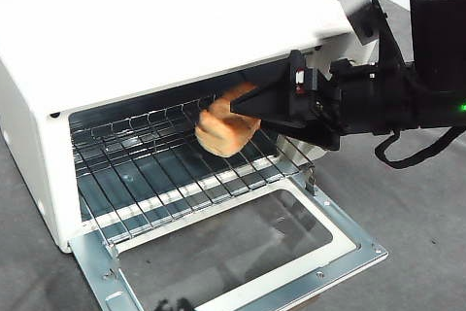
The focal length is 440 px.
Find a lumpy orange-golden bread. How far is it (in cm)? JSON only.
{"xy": [222, 130], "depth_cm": 44.9}
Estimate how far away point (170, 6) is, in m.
0.429
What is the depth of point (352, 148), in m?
0.637
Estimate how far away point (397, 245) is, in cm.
52.2
